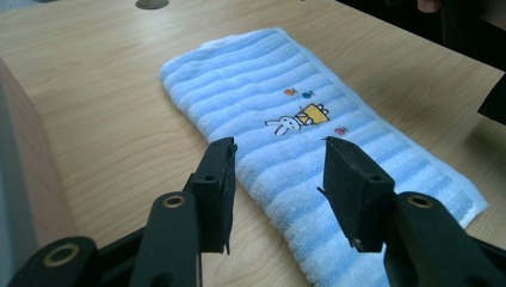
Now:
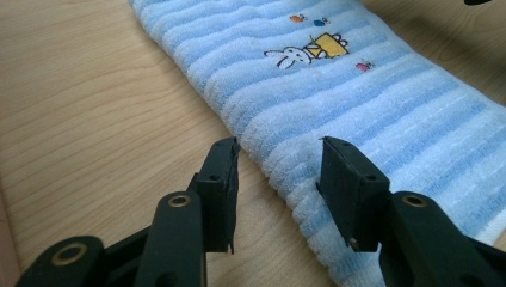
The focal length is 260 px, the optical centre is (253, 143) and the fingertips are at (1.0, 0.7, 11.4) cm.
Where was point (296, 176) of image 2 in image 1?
[289, 218]
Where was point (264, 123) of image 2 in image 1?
[266, 179]
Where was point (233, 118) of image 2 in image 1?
[244, 175]
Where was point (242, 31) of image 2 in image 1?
[248, 106]
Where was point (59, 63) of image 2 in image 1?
[108, 129]
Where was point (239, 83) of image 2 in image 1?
[247, 148]
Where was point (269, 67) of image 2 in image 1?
[269, 135]
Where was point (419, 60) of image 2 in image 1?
[382, 125]
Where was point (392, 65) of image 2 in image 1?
[361, 130]
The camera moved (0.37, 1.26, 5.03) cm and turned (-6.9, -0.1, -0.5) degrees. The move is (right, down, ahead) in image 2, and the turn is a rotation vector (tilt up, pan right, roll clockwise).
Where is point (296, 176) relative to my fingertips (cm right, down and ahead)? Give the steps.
In image 1: (289, 218)
Lens distortion: small
With the camera's turn undone = (289, 218) rotated by (6.9, 0.1, 0.5) degrees = (288, 185)
Parallax in y = 185 − 176 = 9 px, too small to triangulate
Depth ≈ 10.9 cm
Right of the camera = (x − centre x) × depth / focal length = (296 − 253) × 10.9 / 260 = 1.8 cm
Down from the camera = (y − centre y) × depth / focal length = (176 − 143) × 10.9 / 260 = 1.4 cm
Offset = (right, down, depth) − fingertips = (1.8, 1.4, 10.9) − (1.0, 0.7, 11.4) = (0.8, 0.7, -0.5) cm
Is that point where the fingertips would close? yes
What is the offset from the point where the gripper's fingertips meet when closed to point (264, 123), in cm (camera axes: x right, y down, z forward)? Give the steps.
In image 1: (266, 179)
Lens distortion: small
With the camera's turn undone = (266, 179) rotated by (6.9, 0.1, 0.5) degrees = (266, 148)
Parallax in y = 148 − 123 = 25 px
Pixels from centre = 148 − 143 = 5 px
Depth = (focal length × move down − pixels from centre × move ahead) / parallax = (260 × 1.26 − 5 × 5.03) / 25 = (327.6 − 25.15) / 25 = 302.45 / 25 = 12.1 cm
Right of the camera = (x − centre x) × depth / focal length = (264 − 253) × 12.1 / 260 = 0.5 cm
Down from the camera = (y − centre y) × depth / focal length = (123 − 143) × 12.1 / 260 = -0.9 cm
Offset = (right, down, depth) − fingertips = (0.5, -0.9, 12.1) − (1.0, 0.7, 11.4) = (-0.5, -1.6, 0.7) cm
Is that point where the fingertips would close? maybe
